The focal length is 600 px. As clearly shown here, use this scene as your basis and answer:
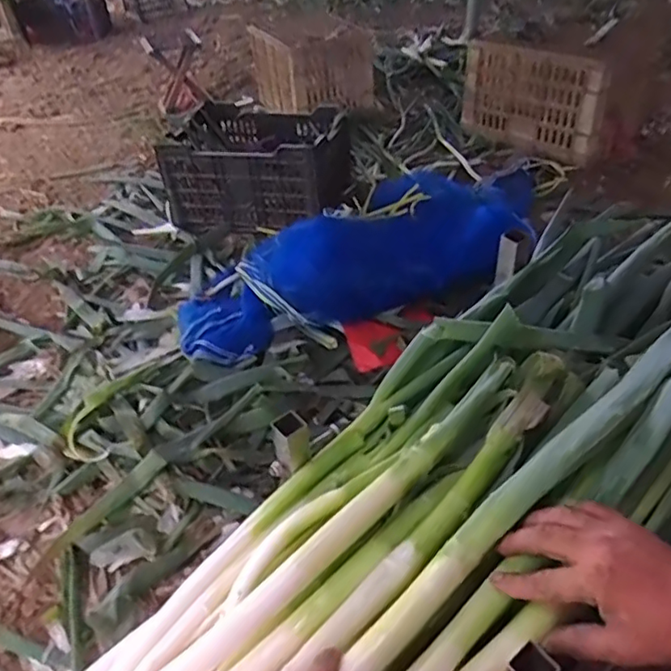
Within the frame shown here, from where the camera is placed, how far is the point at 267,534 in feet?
1.80

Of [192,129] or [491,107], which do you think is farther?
[491,107]

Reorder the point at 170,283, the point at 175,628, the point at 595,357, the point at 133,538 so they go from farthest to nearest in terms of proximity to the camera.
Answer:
the point at 170,283 > the point at 133,538 > the point at 595,357 > the point at 175,628

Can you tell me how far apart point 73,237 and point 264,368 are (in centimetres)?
87.4

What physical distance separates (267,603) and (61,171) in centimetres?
204.5

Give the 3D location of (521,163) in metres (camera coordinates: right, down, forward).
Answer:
(0.579, -0.536, 1.876)

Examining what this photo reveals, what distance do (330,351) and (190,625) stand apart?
760 mm

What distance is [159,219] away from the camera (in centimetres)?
172.3

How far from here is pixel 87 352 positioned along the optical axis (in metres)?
1.29

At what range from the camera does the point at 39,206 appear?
188.0 centimetres

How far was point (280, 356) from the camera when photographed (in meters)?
1.20

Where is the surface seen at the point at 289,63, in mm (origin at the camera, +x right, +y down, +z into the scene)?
(-168, -998, 2206)

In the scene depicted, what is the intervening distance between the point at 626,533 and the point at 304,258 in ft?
3.63

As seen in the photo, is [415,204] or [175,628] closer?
[175,628]

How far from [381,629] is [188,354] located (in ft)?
2.69

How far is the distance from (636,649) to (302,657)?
236 millimetres

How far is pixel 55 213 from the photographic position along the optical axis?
1811 mm

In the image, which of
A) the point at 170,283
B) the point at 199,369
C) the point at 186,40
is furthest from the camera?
the point at 186,40

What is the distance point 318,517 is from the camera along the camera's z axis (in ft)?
1.78

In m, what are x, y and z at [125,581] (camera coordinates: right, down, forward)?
(-0.305, 0.358, 0.873)

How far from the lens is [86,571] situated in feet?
3.02

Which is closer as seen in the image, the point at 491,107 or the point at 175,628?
the point at 175,628

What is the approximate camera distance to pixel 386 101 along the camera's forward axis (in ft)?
7.76
